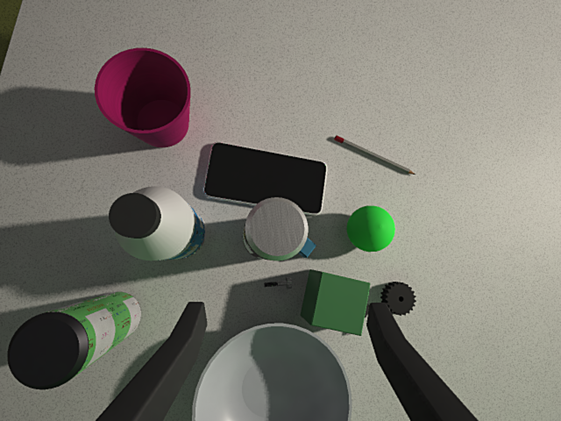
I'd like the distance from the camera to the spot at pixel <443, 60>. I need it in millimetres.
Estimated at 457 mm.
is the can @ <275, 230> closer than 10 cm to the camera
no
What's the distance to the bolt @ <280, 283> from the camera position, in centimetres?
About 37 cm from the camera.
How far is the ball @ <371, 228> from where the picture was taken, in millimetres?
I'd estimate 346 mm.
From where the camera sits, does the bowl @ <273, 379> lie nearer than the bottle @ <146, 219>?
no
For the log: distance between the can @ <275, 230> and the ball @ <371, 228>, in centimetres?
14 cm
